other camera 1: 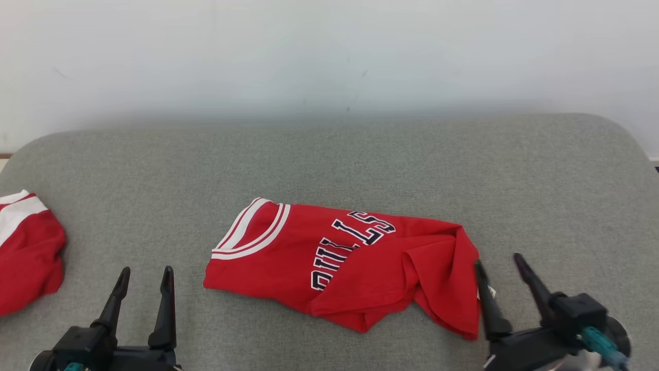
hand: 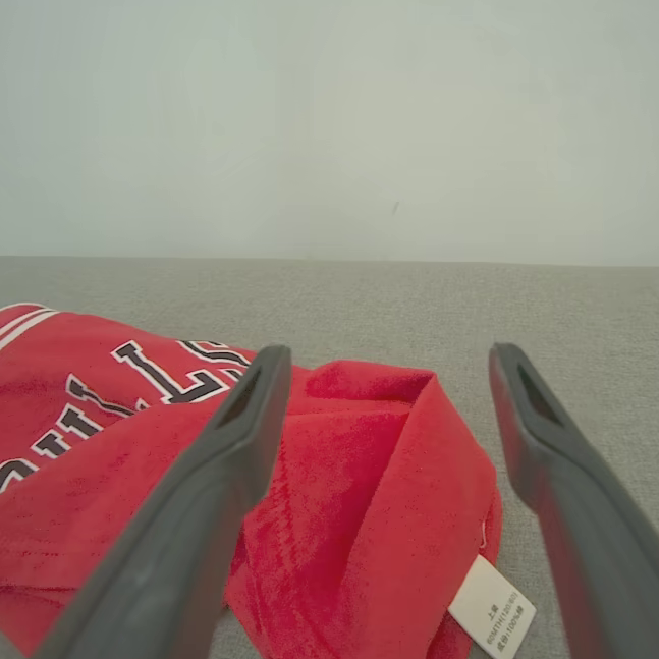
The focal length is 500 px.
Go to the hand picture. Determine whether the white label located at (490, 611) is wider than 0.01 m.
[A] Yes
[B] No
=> A
